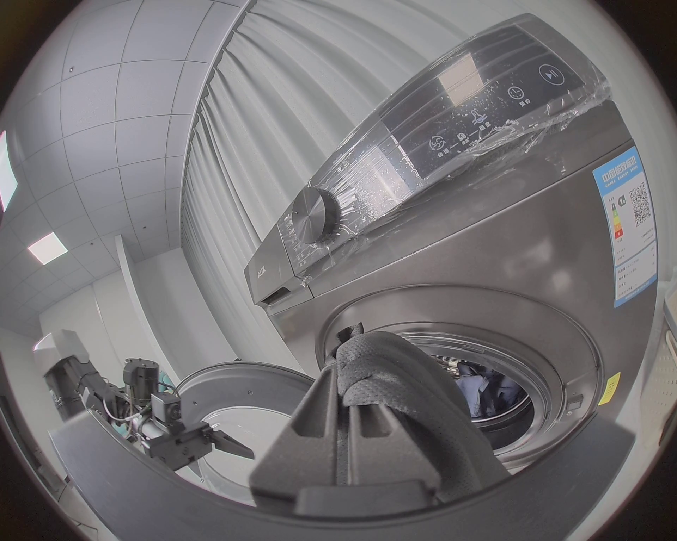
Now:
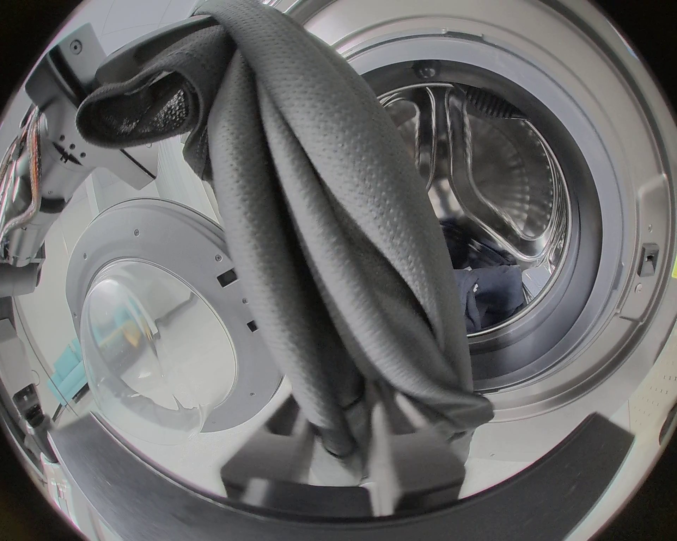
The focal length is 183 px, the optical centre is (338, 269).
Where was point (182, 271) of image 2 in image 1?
[290, 412]
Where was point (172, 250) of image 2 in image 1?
[281, 401]
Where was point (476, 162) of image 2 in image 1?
hidden
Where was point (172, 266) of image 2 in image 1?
[282, 410]
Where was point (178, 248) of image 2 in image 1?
[286, 400]
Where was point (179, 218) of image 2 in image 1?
[283, 381]
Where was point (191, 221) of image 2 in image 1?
[293, 382]
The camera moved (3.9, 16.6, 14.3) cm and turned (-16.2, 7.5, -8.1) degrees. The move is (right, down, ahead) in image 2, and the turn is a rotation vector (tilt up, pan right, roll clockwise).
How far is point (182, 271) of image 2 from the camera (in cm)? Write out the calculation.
Match in image 1: (290, 412)
Lens distortion: too large to triangulate
Depth by eye ≈ 19.4 cm
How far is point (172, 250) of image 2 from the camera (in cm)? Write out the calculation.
Match in image 1: (281, 401)
Lens distortion: too large to triangulate
Depth by eye ≈ 18.5 cm
